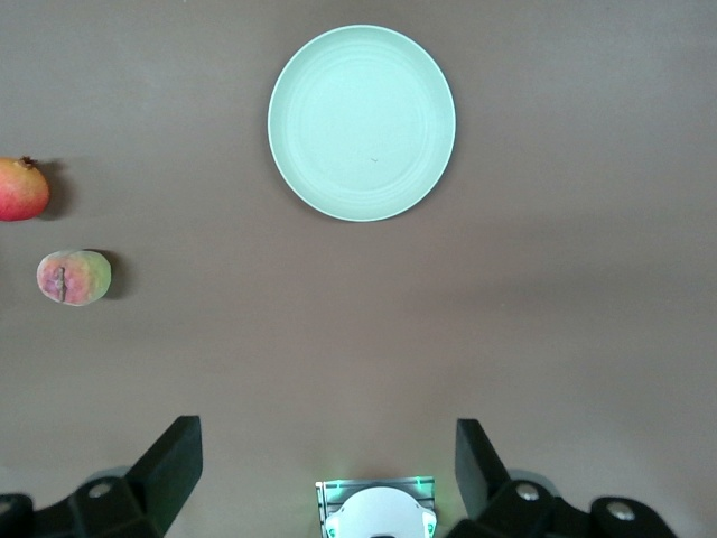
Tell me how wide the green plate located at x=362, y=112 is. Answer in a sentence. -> The real-world width of the green plate located at x=362, y=112 is close to 0.226m.
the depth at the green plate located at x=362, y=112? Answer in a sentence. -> The green plate located at x=362, y=112 appears at a camera distance of 0.536m.
